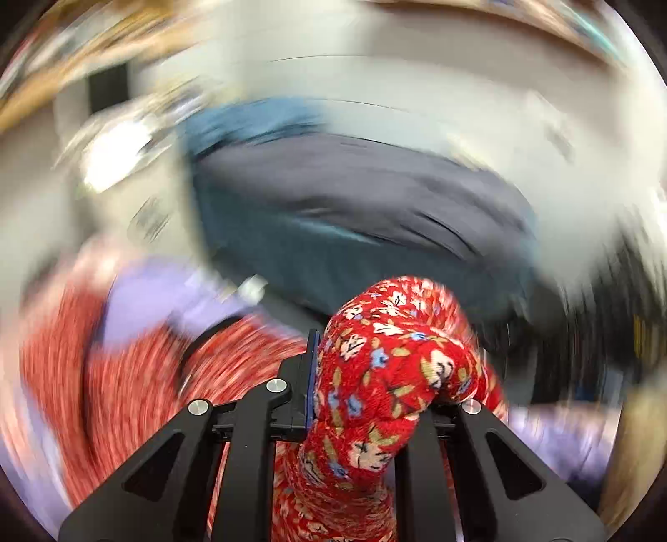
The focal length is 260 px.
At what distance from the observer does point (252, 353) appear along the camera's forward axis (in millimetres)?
257

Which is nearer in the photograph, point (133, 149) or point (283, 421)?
point (283, 421)

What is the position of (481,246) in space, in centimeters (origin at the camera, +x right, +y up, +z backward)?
(36.0, 7.2, -54.0)

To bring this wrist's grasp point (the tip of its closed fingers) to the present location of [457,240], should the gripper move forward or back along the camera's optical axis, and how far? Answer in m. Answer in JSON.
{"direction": "forward", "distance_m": 0.442}

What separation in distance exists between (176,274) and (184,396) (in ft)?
0.987

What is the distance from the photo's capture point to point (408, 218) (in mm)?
644

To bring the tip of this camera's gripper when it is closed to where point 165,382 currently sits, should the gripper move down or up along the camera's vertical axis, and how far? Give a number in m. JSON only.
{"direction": "down", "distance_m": 0.089}

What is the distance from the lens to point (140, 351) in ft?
0.831

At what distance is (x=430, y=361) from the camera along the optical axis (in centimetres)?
6.2

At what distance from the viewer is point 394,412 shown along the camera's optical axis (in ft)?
0.187

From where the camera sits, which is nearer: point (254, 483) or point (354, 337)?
point (254, 483)

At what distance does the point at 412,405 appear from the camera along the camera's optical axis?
0.188ft

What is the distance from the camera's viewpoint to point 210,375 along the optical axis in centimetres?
23.8

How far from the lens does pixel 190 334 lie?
0.282 meters

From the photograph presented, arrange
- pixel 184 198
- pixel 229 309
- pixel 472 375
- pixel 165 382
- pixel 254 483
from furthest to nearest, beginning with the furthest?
pixel 184 198 > pixel 229 309 > pixel 165 382 > pixel 472 375 > pixel 254 483

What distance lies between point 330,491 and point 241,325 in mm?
244

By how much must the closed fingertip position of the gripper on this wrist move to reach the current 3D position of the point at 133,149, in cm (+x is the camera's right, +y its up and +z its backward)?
(-68.7, 47.3, -46.8)

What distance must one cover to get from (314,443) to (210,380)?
0.714 ft

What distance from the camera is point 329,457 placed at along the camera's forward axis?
6.2 centimetres

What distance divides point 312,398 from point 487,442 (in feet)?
0.191

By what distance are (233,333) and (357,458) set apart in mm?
247

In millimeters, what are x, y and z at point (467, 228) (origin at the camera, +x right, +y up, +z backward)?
(338, 120, -567)

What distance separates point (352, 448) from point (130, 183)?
98.6cm

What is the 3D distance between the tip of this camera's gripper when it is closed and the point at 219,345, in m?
0.185

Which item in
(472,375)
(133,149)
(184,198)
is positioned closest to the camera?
(472,375)

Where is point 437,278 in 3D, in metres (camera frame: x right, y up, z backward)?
(0.281, -0.006, -0.640)

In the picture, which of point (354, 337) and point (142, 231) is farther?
point (142, 231)
